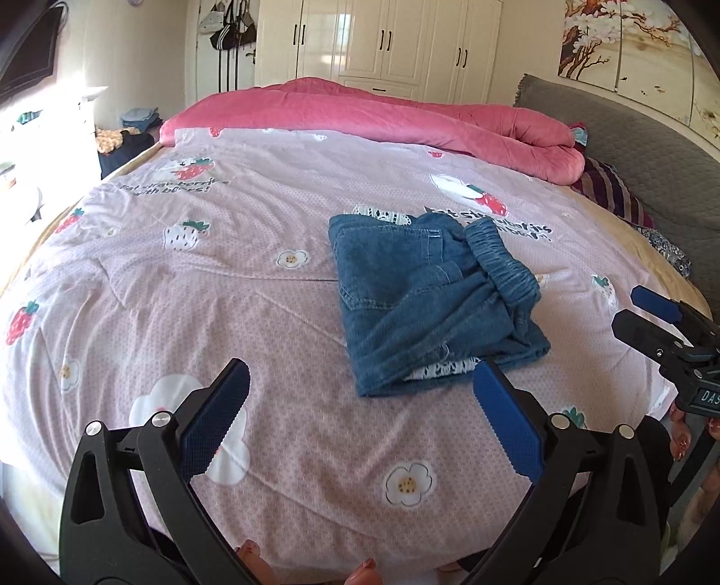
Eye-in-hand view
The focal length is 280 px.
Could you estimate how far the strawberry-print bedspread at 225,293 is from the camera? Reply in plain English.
From the lens, the strawberry-print bedspread at 225,293 is about 0.237 m away.
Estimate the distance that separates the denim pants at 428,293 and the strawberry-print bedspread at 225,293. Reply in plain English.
Straight-line distance, the denim pants at 428,293 to the strawberry-print bedspread at 225,293: 0.179 m.
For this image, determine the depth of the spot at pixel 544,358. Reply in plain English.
From the viewpoint of this photo, the spot at pixel 544,358 is 0.212 m away.
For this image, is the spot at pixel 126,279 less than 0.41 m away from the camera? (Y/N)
Y.
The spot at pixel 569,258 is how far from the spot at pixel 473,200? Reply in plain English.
The distance separating the spot at pixel 473,200 and the spot at pixel 569,258 is roughly 0.205 m.
